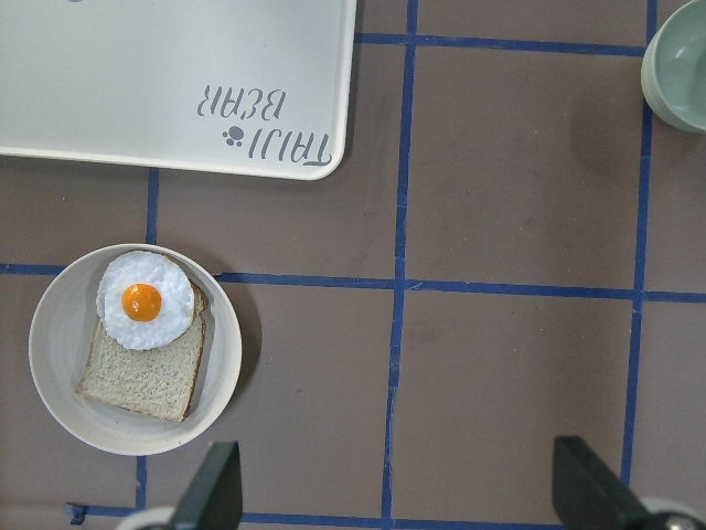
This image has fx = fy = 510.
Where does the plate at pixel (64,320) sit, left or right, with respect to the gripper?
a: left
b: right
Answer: a: left
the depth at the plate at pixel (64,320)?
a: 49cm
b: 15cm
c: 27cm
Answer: a: 49cm
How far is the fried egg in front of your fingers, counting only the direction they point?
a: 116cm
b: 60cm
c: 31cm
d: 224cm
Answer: c: 31cm
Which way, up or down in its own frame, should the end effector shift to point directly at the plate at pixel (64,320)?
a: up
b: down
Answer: b: down
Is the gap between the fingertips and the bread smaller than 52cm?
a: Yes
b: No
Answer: a: Yes
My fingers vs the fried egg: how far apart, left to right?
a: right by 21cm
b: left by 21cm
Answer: b: left by 21cm
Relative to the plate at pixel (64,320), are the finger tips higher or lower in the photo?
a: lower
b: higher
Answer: a: lower
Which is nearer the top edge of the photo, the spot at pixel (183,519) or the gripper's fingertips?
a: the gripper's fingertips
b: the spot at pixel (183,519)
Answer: a: the gripper's fingertips
